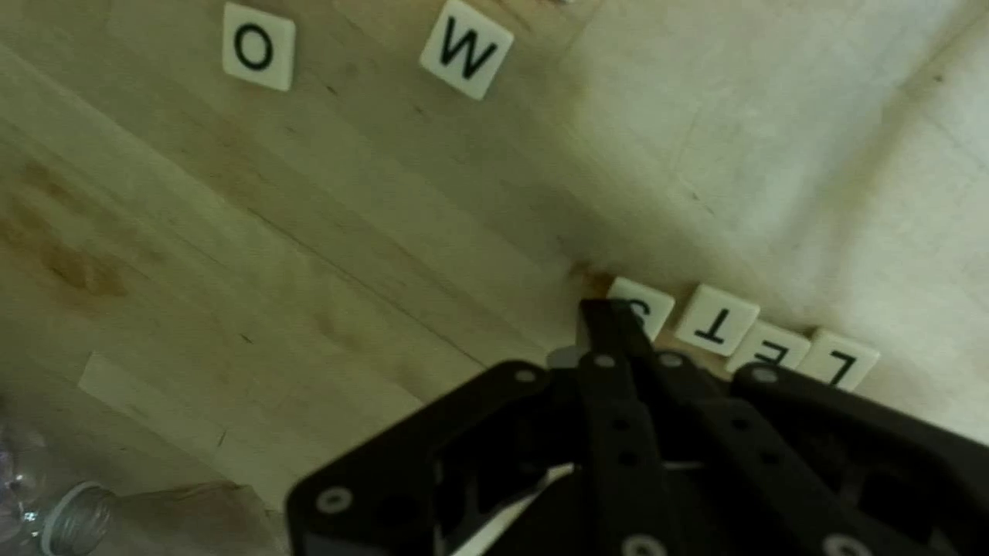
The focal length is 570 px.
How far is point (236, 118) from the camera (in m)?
0.166
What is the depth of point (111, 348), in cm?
21.7
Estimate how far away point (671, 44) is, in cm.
14.0
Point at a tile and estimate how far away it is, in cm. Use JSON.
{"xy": [719, 313], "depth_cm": 16.7}
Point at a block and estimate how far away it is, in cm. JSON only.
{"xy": [468, 43], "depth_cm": 14.3}
